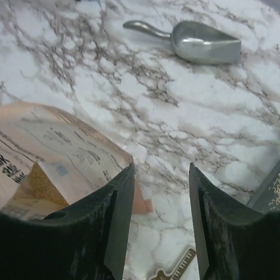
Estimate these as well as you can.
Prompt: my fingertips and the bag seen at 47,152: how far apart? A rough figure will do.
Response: It measures 16 centimetres.

